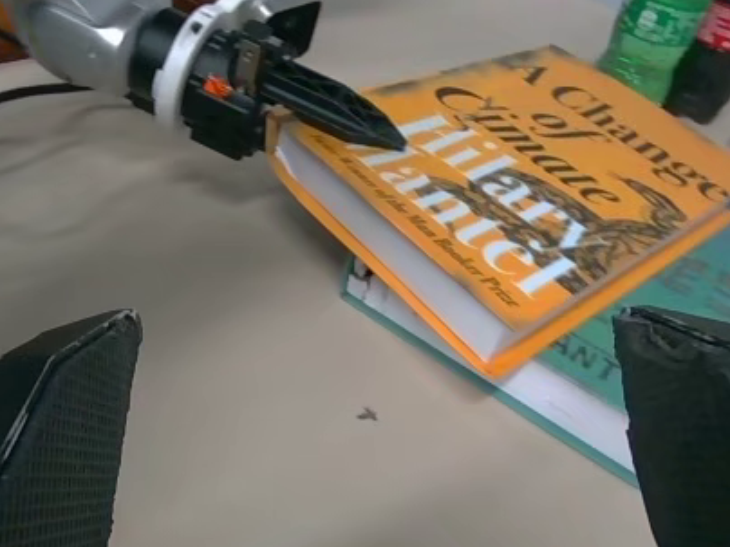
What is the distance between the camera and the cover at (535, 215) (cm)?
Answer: 33.5 cm
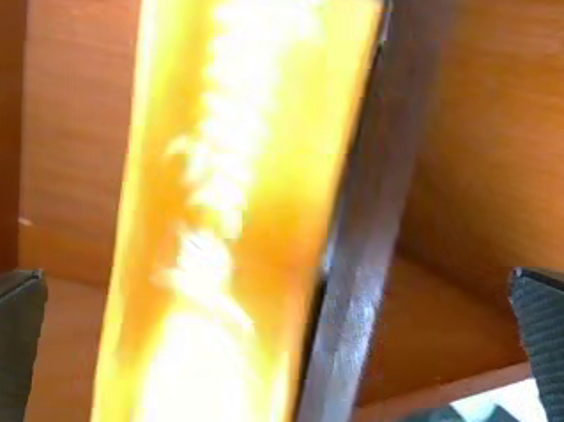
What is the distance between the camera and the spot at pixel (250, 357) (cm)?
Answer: 8.3 cm
